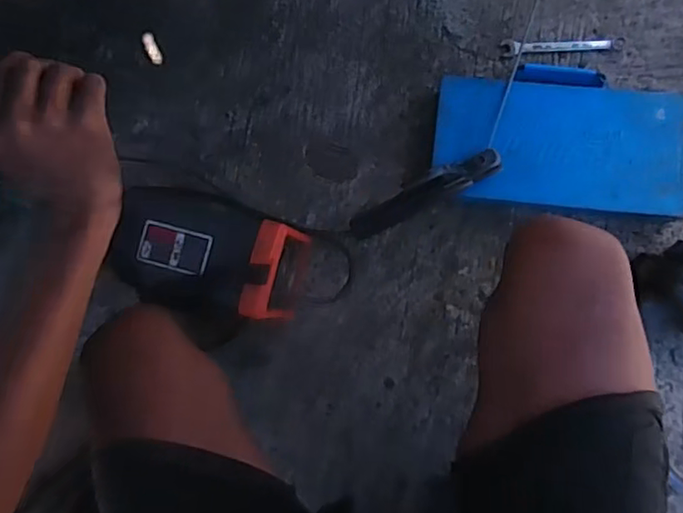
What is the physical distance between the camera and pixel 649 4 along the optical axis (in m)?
0.76

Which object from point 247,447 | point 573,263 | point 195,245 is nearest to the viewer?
point 573,263

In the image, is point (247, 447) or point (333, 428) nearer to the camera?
point (247, 447)

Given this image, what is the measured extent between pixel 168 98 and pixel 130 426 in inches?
18.66

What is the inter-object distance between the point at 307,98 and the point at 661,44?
1.534 feet

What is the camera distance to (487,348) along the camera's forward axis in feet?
1.75

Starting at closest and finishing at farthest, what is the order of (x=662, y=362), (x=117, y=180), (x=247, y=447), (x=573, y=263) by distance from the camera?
(x=117, y=180) → (x=573, y=263) → (x=247, y=447) → (x=662, y=362)

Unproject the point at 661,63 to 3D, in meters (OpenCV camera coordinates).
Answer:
(0.412, -0.248, 0.755)

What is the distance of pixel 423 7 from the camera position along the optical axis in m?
0.80

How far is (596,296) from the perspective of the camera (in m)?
0.48

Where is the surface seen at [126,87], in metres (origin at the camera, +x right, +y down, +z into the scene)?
(-0.309, -0.242, 0.846)

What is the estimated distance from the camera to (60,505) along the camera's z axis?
2.682ft

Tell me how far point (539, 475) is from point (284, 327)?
1.292ft

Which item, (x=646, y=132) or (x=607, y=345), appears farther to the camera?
(x=646, y=132)

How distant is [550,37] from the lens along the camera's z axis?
776 millimetres

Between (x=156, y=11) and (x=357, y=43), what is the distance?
297 mm

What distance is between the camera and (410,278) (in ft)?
2.55

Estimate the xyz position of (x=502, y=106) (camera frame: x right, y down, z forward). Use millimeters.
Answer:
(200, -187, 734)

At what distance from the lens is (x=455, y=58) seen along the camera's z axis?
788 mm

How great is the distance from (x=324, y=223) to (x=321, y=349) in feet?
0.54

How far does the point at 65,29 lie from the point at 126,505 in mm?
687

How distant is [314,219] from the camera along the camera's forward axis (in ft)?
2.60

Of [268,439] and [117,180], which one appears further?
[268,439]
